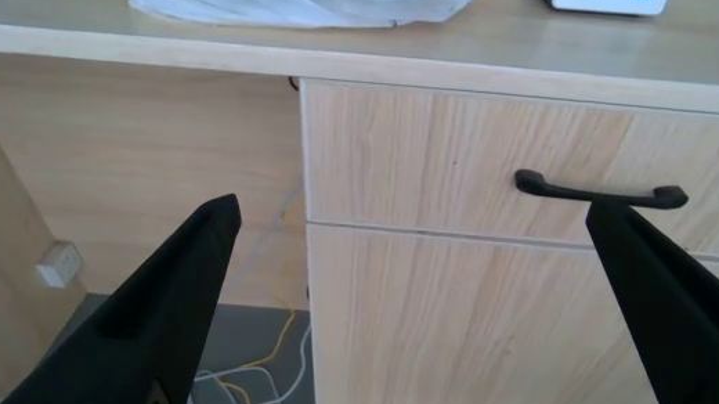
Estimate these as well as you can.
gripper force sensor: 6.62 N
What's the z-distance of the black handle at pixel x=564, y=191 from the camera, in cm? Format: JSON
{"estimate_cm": 35.0}
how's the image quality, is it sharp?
it's a bit soft and low-res, but the main things are still easy to make out.
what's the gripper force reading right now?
the gripper force sensor reads 6.62 N.
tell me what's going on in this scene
a gripper with two black fingers is facing a light wood desk, with one finger close to the handle on the top drawer. to the left there's an open space under the desktop with cables on a grey floor and a white socket on the side. a crinkled white item and part of another white object sit on top of the desk.
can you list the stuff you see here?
there's a wooden desk with drawers, a dark handle, some cables, a wall socket, a white plastic-looking item on top, part of another white object, and two black gripper fingers.
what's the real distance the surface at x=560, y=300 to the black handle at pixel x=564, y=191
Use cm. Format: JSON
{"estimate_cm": 15.3}
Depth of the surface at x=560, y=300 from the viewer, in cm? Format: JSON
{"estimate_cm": 44.9}
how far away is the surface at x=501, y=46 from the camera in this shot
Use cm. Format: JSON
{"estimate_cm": 32.7}
